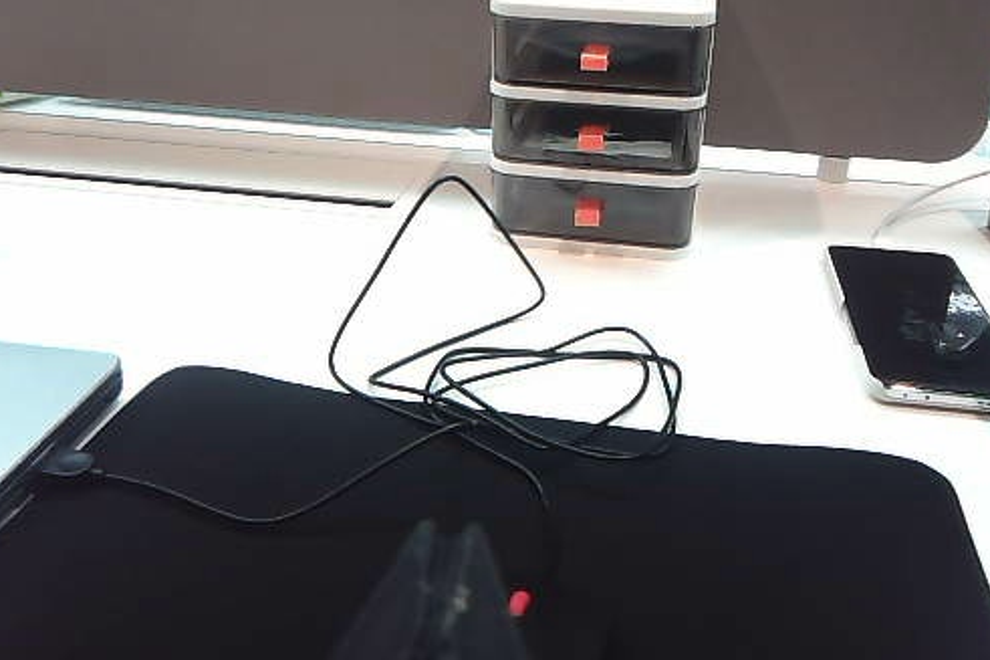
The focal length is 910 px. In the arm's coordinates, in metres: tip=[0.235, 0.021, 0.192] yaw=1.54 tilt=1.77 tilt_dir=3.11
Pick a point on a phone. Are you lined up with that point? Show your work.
Phone: pixel (930, 327)
Spot straight below the gripper: below the picture
Offset right in the picture ≈ 0.214 m
Offset up in the picture ≈ 0.359 m
Picture right, in the arm's axes = (cos(yaw), sin(yaw)) = (cos(1.54), sin(1.54)) = (0.031, 1.000)
Picture up, in the arm's axes = (-sin(yaw), cos(yaw)) = (-1.000, 0.031)
Move = offset right × picture right + offset up × picture up = 0.214 × (0.031, 1.000) + 0.359 × (-1.000, 0.031) = (-0.352, 0.225) m
Goal = tip + move = (0.235, 0.021) + (-0.352, 0.225) = (-0.117, 0.246) m
Distance to move = √((-0.352)² + 0.225²) = 0.418 m
Lined up (within 0.02 m)? 0.418 ≥ 0.02, so no
